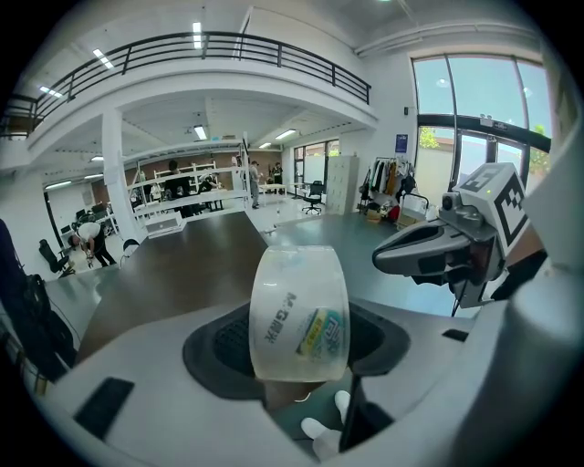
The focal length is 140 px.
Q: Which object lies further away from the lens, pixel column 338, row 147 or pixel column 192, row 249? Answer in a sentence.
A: The farther one is pixel column 338, row 147.
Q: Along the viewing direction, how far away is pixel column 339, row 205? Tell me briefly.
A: Around 16.1 feet.
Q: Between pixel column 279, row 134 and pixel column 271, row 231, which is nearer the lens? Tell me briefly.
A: Pixel column 271, row 231, I think.
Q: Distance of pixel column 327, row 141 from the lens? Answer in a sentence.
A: That's 17.5 feet.
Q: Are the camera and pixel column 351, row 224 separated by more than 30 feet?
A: no
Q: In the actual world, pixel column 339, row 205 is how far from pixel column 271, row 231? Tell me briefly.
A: Around 9.8 feet.
